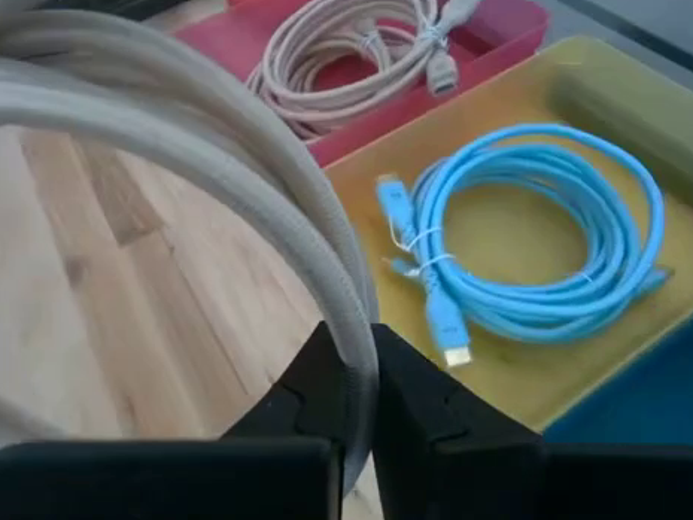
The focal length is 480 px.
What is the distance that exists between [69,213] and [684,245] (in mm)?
456

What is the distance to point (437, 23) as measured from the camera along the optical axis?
0.353 metres

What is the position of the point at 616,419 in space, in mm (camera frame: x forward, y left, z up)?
(280, -149, -89)

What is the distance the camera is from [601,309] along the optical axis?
0.272 m

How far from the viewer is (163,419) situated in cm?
29.1

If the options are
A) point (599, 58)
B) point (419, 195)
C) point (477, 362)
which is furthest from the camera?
point (599, 58)

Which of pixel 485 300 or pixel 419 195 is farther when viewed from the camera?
pixel 419 195

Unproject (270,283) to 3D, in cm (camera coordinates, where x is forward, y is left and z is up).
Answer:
(34.0, 5.4, -1.7)

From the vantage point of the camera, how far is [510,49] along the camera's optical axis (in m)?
0.364

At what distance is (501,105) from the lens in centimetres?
36.1

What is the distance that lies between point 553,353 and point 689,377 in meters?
0.073

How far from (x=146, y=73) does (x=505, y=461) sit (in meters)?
0.080

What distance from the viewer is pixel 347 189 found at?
32.3cm

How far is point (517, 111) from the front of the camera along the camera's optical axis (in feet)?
1.241

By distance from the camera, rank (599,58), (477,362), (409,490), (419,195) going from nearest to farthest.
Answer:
(409,490)
(477,362)
(419,195)
(599,58)

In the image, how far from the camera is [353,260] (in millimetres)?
93

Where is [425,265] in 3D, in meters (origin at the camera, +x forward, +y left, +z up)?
(0.289, -0.046, -0.003)

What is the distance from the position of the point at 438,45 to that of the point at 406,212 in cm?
12.6

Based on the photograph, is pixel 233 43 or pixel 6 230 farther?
pixel 233 43

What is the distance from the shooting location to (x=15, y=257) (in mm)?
363

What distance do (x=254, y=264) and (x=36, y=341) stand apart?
16.2cm

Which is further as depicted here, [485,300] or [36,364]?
[36,364]

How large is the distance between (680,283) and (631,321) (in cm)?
4.4
